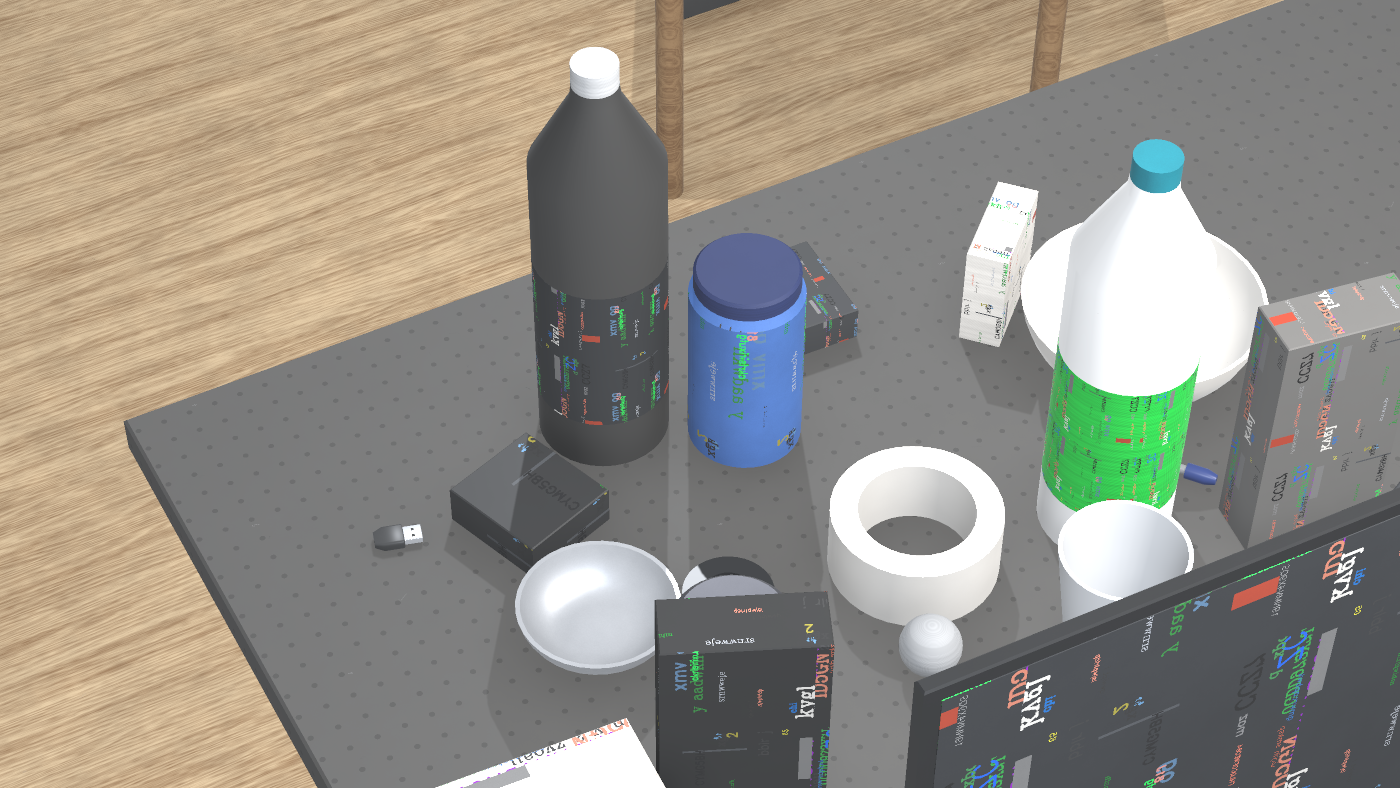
How far is the box at pixel (1315, 409) to the point at (547, 396) (meters)? -> 0.50
What is the direct line distance between the plug at pixel (396, 536) and the bottle at pixel (600, 270) (meters)? -> 0.23
Estimate the camera's range to the bottle at pixel (600, 270). (Unit: meters) -> 1.83
How much distance separates the camera from the box at pixel (1315, 409) (meters)? -> 1.83
